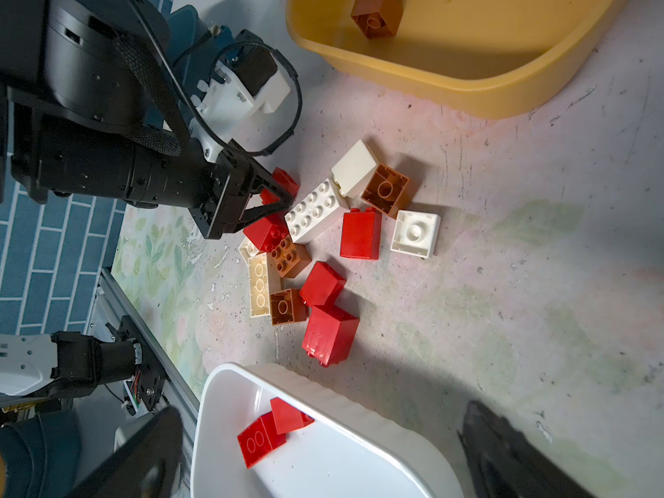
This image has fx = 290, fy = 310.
If the photo were rotated 180 degrees, would the brown lego located at (385, 193) be to the left or right of the red lego located at (260, 440)?
Answer:
Left.
A stop to keep the red lego located at (260, 440) from being shoved away by the gripper should go on which side of the red lego located at (260, 440), right or left, in the camera's view?
Answer:
Left.
If the photo is cropped starting at the upper edge, would the brown lego located at (385, 193) be removed before the red lego located at (260, 440)?
Answer:
Yes.
